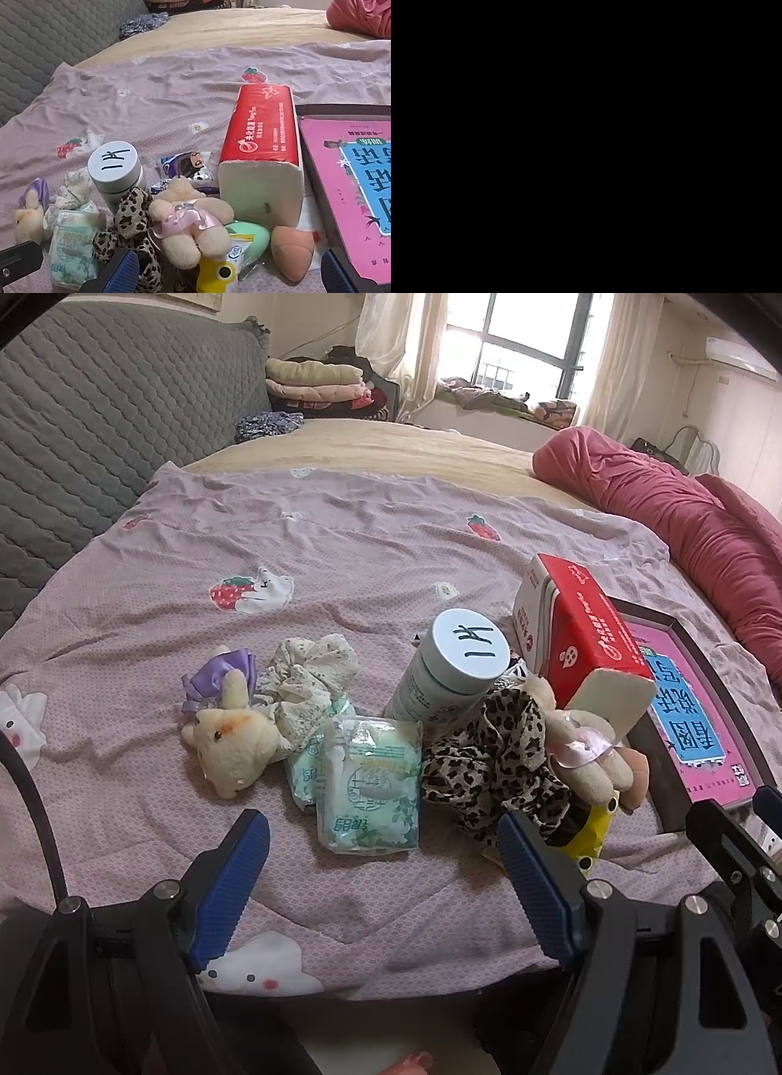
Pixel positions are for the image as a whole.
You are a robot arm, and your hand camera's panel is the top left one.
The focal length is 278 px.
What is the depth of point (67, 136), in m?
0.47
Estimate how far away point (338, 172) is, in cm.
33.2
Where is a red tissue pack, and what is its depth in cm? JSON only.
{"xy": [261, 157], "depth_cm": 23.5}
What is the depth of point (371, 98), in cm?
49.6
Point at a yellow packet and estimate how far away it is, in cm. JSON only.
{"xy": [205, 291], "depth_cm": 19.6}
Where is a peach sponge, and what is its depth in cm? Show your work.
Pixel: (293, 251)
Opposite edges: (286, 278), (296, 228)
Apparent size = √((296 − 286)² + (278 − 228)²) = 51 px
Physical size ≈ 4.5 cm
Depth = focal length × physical size / apparent size = 278 × 4.5 / 51 = 24.5 cm
